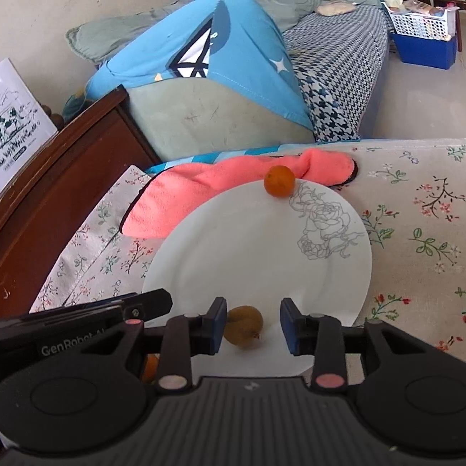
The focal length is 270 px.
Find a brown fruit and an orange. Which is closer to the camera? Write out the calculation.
Brown fruit: at (243, 327), depth ≈ 16.9 cm
Orange: at (279, 178), depth ≈ 24.4 cm
Comparison: 16.9 < 24.4
Closer to the camera: brown fruit
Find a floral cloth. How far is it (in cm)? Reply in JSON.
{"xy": [444, 209], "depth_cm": 18.7}
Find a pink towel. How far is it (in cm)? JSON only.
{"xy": [185, 186], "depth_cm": 31.5}
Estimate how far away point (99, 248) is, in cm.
37.2
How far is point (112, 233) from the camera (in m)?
0.380
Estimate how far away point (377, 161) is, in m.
0.256
